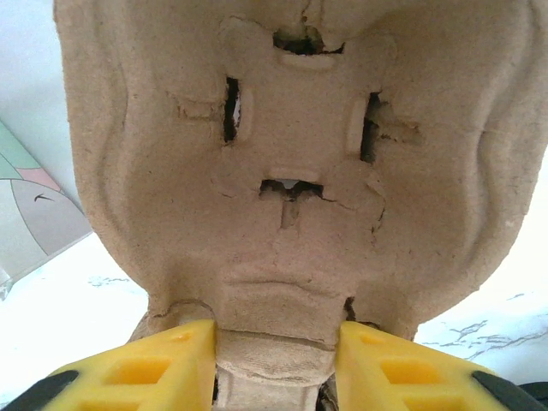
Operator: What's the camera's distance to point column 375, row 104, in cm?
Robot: about 10.8 cm
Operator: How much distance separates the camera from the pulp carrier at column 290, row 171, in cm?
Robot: about 11.1 cm
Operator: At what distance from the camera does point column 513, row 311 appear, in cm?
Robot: about 16.2 cm
